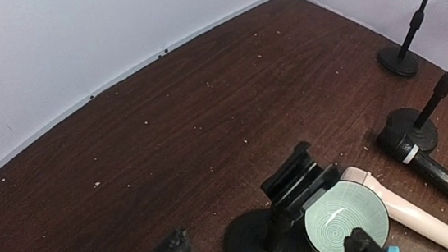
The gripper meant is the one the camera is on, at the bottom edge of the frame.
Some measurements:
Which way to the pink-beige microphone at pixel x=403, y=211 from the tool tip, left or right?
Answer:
right
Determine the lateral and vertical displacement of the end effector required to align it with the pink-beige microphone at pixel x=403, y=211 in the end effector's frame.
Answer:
19.3 centimeters to the right and 19.7 centimeters down
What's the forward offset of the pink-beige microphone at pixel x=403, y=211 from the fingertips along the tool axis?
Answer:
18.3 centimeters
